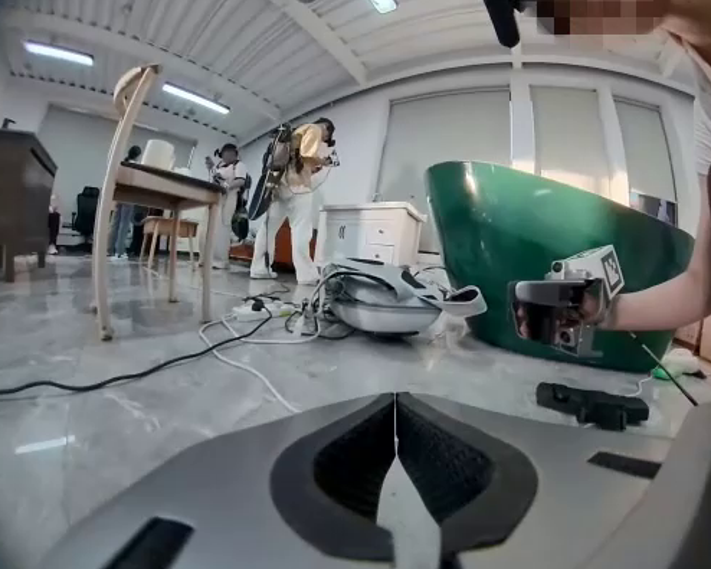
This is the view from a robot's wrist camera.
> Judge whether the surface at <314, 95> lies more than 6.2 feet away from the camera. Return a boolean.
true
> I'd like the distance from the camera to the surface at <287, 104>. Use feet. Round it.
11 feet
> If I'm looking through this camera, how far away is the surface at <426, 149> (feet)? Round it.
7 feet
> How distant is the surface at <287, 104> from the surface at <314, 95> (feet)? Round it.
2 feet
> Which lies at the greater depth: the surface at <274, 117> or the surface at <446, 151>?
the surface at <274, 117>
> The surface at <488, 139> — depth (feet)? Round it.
6 feet
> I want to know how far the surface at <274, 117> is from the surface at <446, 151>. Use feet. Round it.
11 feet
